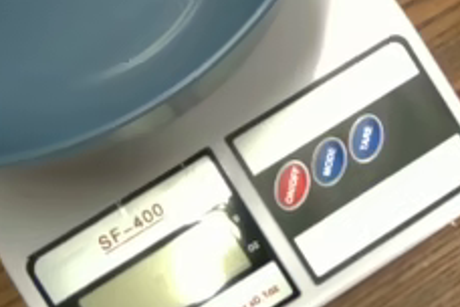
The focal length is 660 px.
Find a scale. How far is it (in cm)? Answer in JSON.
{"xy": [178, 239], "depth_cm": 20.8}
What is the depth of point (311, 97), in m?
0.21
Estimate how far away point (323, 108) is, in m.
0.21
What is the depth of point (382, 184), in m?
0.21
